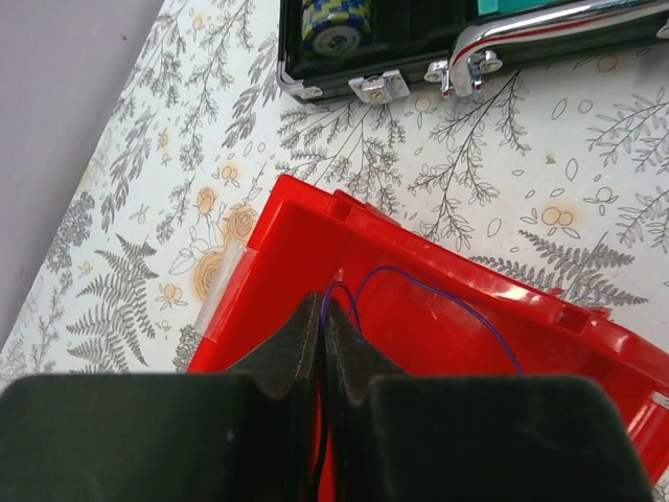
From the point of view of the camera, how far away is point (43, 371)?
1.176ft

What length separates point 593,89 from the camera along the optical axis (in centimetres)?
19.8

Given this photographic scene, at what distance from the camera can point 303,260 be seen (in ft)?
0.67

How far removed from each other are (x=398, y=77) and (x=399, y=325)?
0.13 meters

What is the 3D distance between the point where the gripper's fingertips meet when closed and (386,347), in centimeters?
9.1

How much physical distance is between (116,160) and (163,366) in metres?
0.18

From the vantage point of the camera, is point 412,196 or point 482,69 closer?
point 482,69

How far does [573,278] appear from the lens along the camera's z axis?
0.19 meters

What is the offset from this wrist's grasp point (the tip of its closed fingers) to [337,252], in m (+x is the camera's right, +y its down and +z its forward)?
(0.007, -0.019, 0.078)

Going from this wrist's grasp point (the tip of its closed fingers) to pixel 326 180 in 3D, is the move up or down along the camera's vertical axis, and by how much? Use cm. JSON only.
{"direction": "up", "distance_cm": 6.4}

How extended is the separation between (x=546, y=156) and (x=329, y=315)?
154 mm

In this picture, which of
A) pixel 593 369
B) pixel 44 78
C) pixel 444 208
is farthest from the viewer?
pixel 44 78

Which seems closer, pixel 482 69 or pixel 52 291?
pixel 482 69

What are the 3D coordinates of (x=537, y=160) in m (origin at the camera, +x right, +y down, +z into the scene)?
(0.107, -0.048, 0.205)

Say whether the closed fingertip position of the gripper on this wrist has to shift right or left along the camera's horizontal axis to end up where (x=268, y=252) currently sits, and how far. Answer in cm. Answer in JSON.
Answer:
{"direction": "left", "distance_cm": 2.4}

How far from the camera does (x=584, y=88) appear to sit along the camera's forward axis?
0.654ft

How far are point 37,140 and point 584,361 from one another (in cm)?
40.2

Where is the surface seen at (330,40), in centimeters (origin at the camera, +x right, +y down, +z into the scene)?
(0.3, -11.7, 22.3)

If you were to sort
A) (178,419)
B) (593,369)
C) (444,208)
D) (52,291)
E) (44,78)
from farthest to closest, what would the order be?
(52,291) > (44,78) > (444,208) > (593,369) > (178,419)

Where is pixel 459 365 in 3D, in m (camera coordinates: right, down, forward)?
(0.068, 0.057, 0.209)

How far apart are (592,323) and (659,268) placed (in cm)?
8.8

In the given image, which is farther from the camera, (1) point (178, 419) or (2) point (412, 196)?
(2) point (412, 196)

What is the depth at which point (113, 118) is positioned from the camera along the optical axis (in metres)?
0.35

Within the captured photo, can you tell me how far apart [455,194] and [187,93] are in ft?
0.72

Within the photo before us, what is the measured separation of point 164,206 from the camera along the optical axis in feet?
1.03

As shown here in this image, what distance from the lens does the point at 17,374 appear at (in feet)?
1.22

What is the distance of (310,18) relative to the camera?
21.6 centimetres
